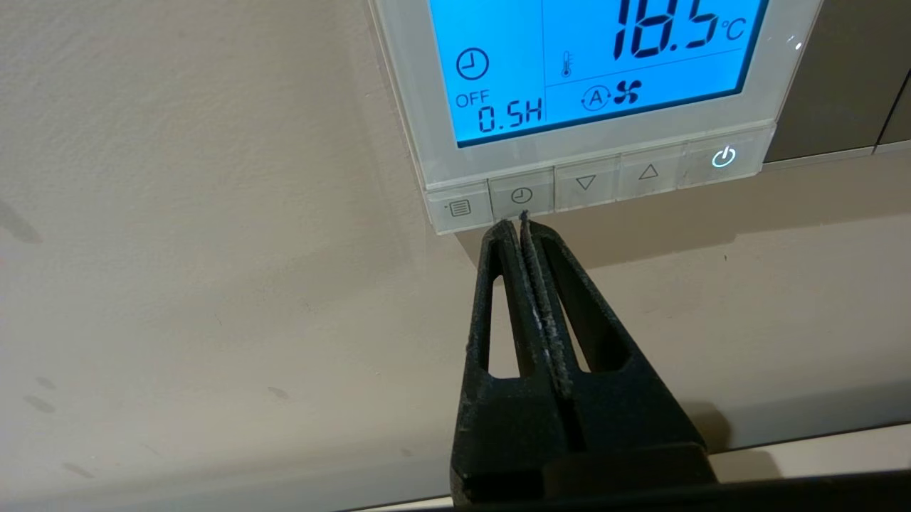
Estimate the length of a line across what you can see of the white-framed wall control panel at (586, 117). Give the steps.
Real size ≈ 8.4 cm
Edges: (404, 117), (777, 117)
Size in pixels = 777 - 404 = 373 px
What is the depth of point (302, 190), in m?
0.148
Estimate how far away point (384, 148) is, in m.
0.139
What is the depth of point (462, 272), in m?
0.176
